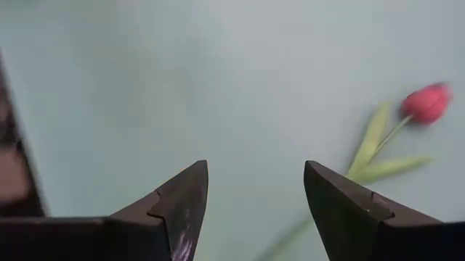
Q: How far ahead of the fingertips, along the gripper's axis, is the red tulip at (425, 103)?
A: 13.9 centimetres.
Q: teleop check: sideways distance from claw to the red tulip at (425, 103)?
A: 18.4 centimetres to the right.
